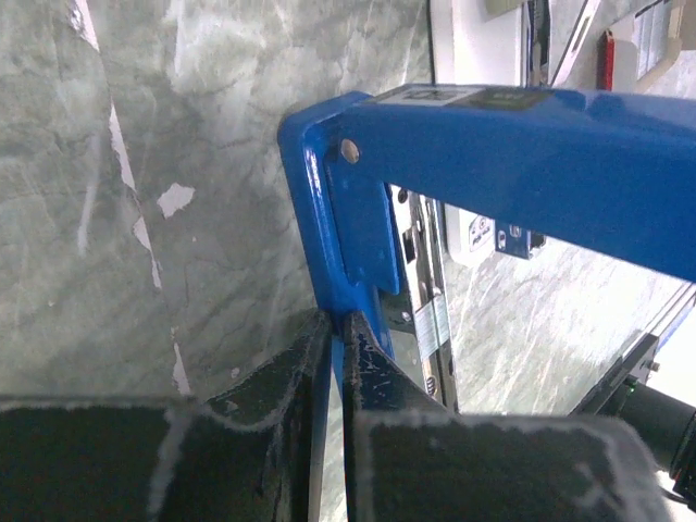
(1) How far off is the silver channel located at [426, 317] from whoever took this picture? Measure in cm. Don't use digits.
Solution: fourteen centimetres
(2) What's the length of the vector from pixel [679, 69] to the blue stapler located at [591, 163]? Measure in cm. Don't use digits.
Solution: thirty-two centimetres
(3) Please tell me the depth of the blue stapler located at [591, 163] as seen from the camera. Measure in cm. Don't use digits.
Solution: eight centimetres
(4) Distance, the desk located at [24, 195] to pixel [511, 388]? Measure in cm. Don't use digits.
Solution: twenty-seven centimetres
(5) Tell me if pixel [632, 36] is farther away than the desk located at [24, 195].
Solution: yes
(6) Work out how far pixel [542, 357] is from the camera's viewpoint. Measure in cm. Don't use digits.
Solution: thirty centimetres
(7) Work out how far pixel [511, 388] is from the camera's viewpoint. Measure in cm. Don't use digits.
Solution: twenty-eight centimetres
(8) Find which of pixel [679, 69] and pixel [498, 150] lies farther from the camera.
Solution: pixel [679, 69]
